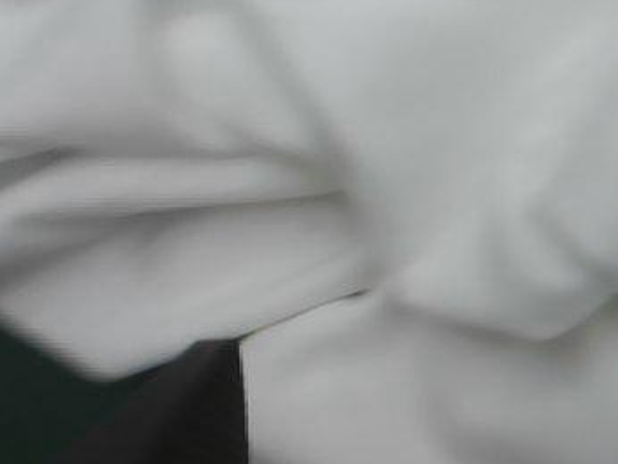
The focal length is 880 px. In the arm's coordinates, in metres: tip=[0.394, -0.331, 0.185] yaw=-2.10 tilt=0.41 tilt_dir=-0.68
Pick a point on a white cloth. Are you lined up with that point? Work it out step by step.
White cloth: pixel (563, 68)
Going straight down, the gripper lands at: (418, 314)
Gap right in the image ≈ 0.031 m
Gap up in the image ≈ 0.054 m
Image right, in the arm's axes = (cos(yaw), sin(yaw)) = (cos(-2.10), sin(-2.10)) = (-0.505, -0.863)
Image up, in the arm's axes = (-sin(yaw), cos(yaw)) = (0.863, -0.505)
Move = gap right × image right + gap up × image up = 0.031 × (-0.505, -0.863) + 0.054 × (0.863, -0.505) = (0.031, -0.054) m
Goal = tip + move = (0.394, -0.331) + (0.031, -0.054) = (0.425, -0.385) m
Distance to move = √(0.031² + (-0.054)²) = 0.062 m
Lined up (within 0.02 m)? 0.062 ≥ 0.02, so no
